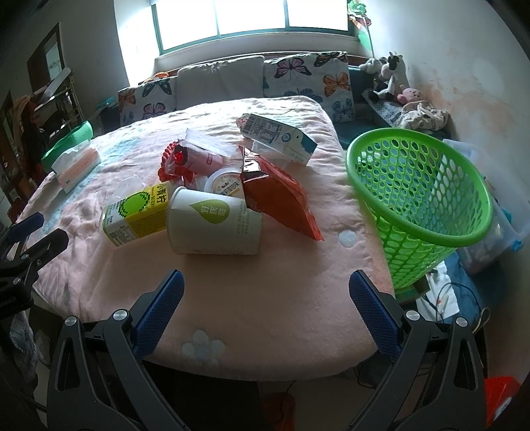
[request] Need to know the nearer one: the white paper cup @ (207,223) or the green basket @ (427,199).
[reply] The white paper cup
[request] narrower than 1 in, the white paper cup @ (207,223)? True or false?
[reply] False
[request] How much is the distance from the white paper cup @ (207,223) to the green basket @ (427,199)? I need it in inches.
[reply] 18.1 in
